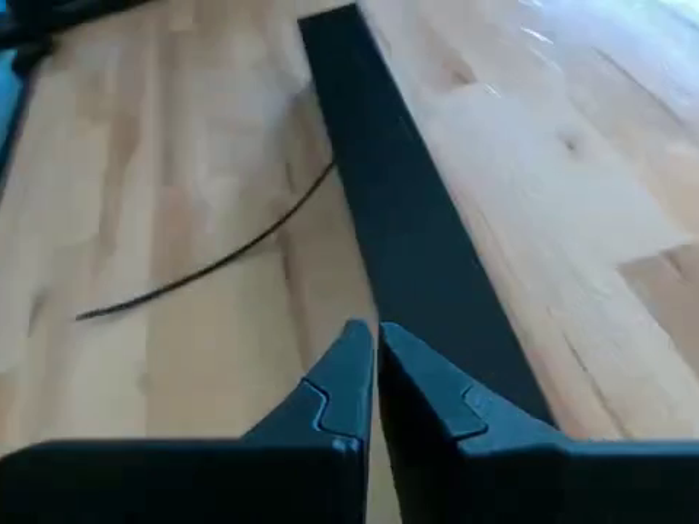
The actual distance between the spot at pixel 479,106 and the spot at pixel 108,182 is close to 0.296m.
Looking through the camera, the spot at pixel 108,182 is about 0.376m away.
The spot at pixel 468,187 is at a depth of 0.305m.
